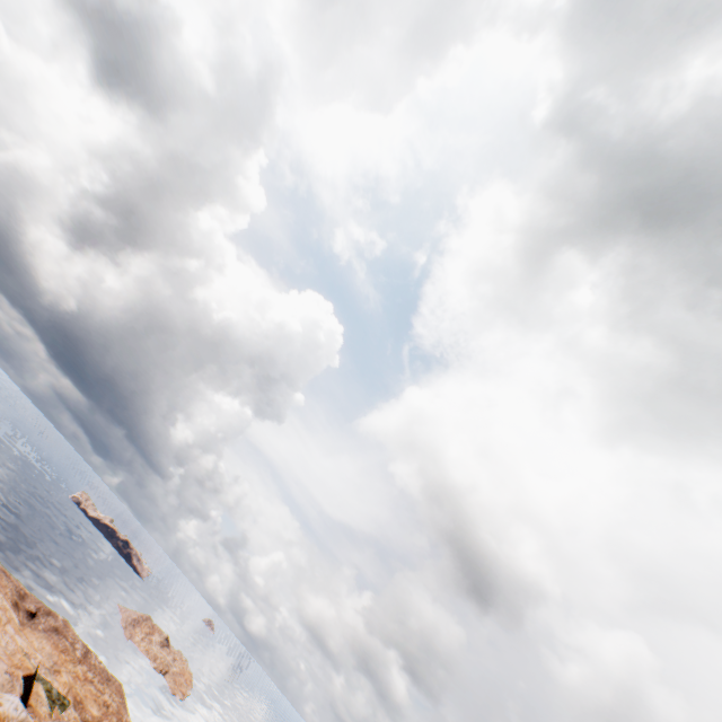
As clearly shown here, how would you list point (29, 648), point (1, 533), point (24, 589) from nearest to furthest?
1. point (29, 648)
2. point (24, 589)
3. point (1, 533)

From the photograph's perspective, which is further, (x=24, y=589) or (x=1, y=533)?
(x=1, y=533)

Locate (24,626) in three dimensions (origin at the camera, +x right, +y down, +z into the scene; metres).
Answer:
(-31.60, 24.93, 33.88)

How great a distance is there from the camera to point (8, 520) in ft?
246

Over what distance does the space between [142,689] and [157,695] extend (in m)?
6.88

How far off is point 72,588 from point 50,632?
2222 inches

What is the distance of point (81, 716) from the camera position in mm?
34156

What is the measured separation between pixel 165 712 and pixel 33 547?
43550mm

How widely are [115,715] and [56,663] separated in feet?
33.7

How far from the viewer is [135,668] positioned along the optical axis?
76.9 m

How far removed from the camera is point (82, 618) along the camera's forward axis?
71688mm

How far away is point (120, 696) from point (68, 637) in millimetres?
10240

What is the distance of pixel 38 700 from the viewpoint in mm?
28109

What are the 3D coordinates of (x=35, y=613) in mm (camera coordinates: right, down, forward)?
(-33048, 25602, 36656)

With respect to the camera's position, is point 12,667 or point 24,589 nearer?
point 12,667

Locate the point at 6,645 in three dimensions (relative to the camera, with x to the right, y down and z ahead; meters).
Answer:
(-25.03, 20.10, 25.47)

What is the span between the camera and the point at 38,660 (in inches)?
1094

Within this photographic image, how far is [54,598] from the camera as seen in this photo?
67.4 metres

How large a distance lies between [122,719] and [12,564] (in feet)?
136

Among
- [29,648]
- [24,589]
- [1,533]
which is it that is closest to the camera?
[29,648]

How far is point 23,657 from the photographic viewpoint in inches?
1036

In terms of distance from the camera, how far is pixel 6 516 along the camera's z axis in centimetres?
7575

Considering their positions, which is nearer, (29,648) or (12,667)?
(12,667)
